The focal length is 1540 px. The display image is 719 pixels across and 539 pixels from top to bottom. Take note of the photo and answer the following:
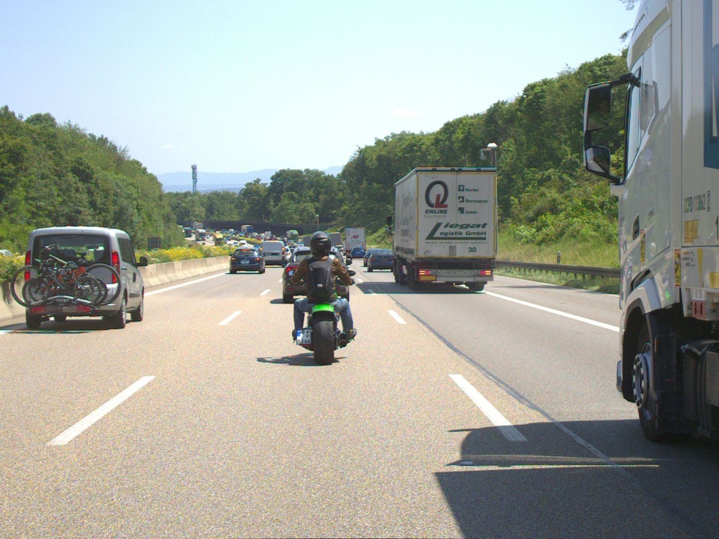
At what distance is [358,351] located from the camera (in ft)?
69.3

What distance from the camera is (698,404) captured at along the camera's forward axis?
406 inches

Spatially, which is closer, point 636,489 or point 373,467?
point 636,489

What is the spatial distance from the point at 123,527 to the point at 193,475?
1682 mm

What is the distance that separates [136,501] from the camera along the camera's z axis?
8855mm

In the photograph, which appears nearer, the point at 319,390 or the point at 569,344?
the point at 319,390

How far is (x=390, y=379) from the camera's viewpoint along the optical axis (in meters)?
16.9

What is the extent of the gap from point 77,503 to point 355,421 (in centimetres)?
433

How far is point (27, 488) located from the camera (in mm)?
9266

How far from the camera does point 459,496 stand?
9.23 m

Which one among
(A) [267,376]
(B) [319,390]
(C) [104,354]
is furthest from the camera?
(C) [104,354]

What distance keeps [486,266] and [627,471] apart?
38544mm

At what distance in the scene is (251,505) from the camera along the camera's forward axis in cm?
883

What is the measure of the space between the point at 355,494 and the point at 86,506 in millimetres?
1590

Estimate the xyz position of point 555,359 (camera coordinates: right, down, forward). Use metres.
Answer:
(2.53, 1.15, 19.88)

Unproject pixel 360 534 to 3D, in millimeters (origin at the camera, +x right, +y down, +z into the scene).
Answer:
(4, 1351, 7891)

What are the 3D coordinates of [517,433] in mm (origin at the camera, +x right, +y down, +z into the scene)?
(1245, 1279, 12103)

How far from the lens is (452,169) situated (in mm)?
48306

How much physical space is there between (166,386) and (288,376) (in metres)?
1.68

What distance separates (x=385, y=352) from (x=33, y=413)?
7950mm

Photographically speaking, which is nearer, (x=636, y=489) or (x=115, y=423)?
(x=636, y=489)

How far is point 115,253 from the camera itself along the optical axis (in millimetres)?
26545

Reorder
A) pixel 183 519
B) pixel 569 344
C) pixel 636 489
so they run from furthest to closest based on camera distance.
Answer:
pixel 569 344 → pixel 636 489 → pixel 183 519
